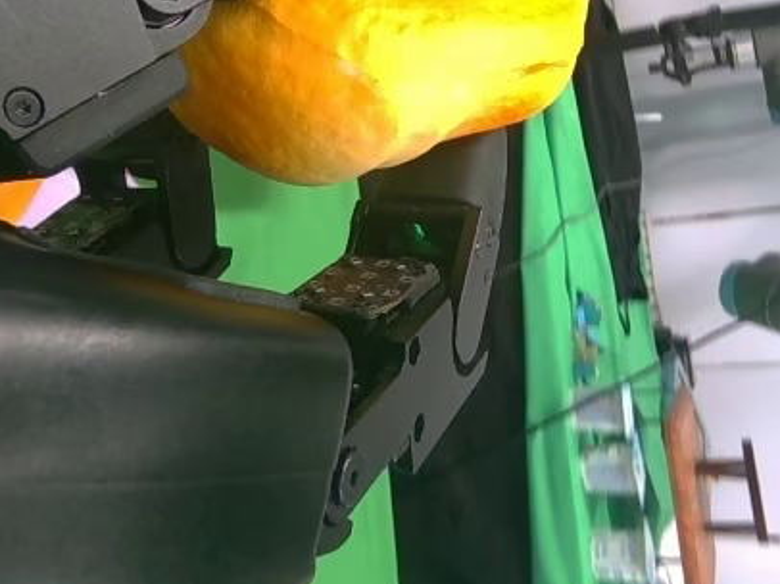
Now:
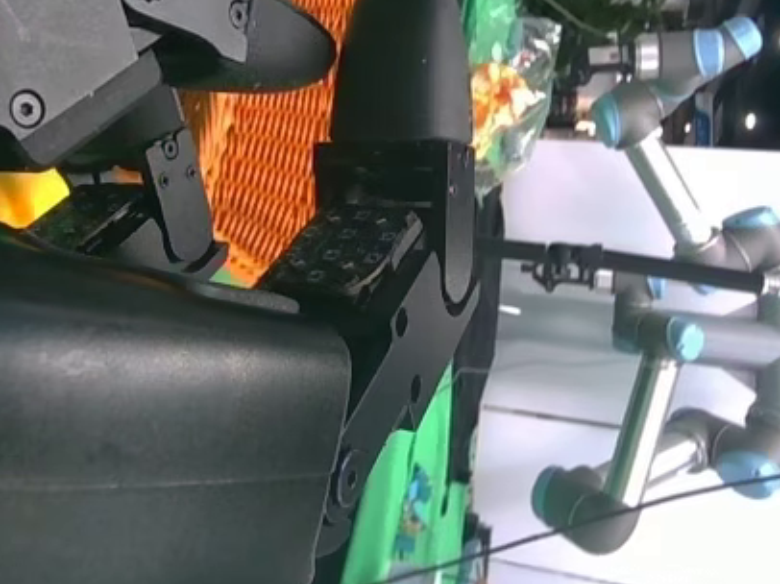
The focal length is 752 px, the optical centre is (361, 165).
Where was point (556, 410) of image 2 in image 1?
[727, 205]
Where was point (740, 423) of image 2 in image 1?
out of view
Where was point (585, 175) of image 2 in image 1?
out of view
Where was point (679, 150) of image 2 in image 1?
out of view
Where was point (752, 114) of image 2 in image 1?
out of view
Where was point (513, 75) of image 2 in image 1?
out of view
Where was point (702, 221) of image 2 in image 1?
out of view
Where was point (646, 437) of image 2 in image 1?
out of view
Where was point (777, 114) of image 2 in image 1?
out of view
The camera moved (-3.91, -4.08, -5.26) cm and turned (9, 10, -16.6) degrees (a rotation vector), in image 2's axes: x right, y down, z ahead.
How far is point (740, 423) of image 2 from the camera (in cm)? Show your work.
Same point in image 1: out of view, so can't triangulate
Estimated depth ≈ 160.9 cm
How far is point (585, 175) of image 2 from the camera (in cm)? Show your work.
Same point in image 1: out of view, so can't triangulate
Estimated depth ≈ 207.3 cm
